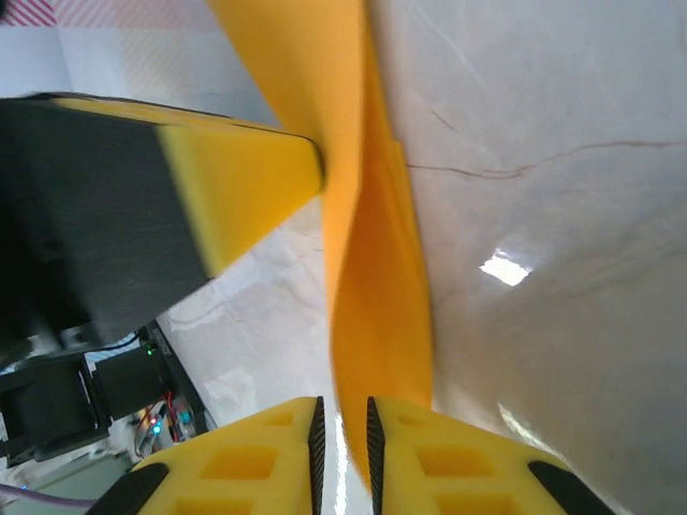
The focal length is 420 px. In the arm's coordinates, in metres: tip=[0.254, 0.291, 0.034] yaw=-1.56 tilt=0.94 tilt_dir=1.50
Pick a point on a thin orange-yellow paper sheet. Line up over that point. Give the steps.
Thin orange-yellow paper sheet: pixel (306, 50)
Where the gripper would land: (402, 386)
Offset right in the image: about -0.040 m
Offset up in the image: about 0.076 m
Image right, in the arm's axes = (cos(yaw), sin(yaw)) = (cos(-1.56), sin(-1.56)) = (0.011, -1.000)
Image up, in the arm's axes = (-sin(yaw), cos(yaw)) = (1.000, 0.011)
Move = offset right * image right + offset up * image up = -0.040 * (0.011, -1.000) + 0.076 * (1.000, 0.011) = (0.076, 0.041) m
New position = tip + move = (0.254, 0.291) + (0.076, 0.041) = (0.330, 0.332) m
Length of the move = sqrt(0.076^2 + 0.041^2) = 0.086 m
Lined up before moving (within 0.02 m)? 0.086 >= 0.02, so no
